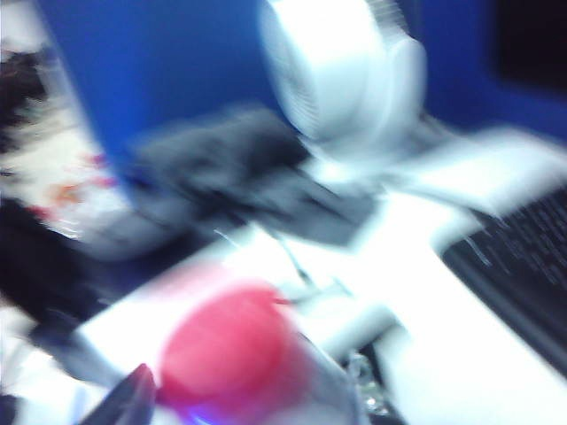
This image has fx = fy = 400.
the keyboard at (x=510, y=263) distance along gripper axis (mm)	207
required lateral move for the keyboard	right
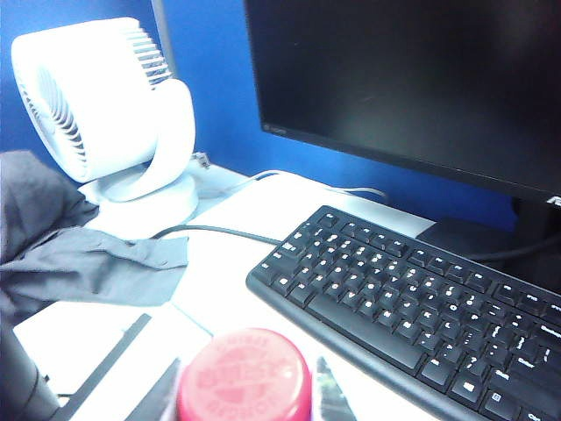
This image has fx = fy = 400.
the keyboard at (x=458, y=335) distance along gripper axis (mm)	169
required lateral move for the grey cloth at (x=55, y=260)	left
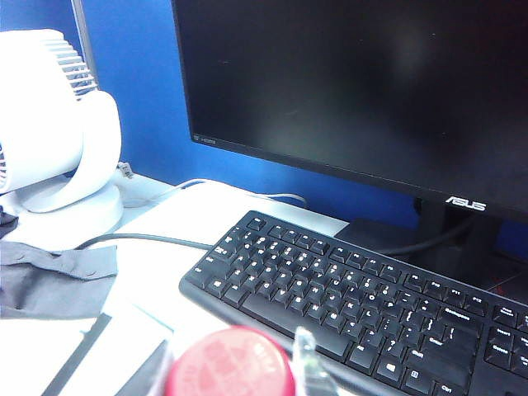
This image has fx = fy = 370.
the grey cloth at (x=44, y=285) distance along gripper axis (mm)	230
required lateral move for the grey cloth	left
